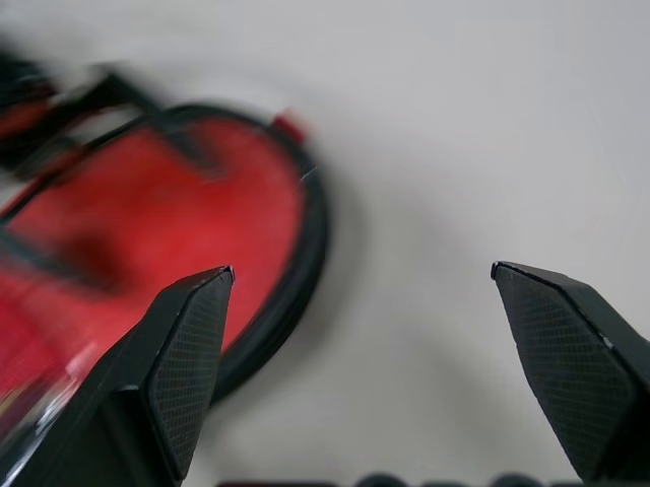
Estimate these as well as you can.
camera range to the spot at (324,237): 19.7 cm.
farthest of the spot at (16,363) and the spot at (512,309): The spot at (16,363).
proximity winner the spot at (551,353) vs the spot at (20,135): The spot at (551,353).
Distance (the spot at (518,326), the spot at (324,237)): 11.6 cm.
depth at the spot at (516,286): 9.4 cm.
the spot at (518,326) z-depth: 9.2 cm.
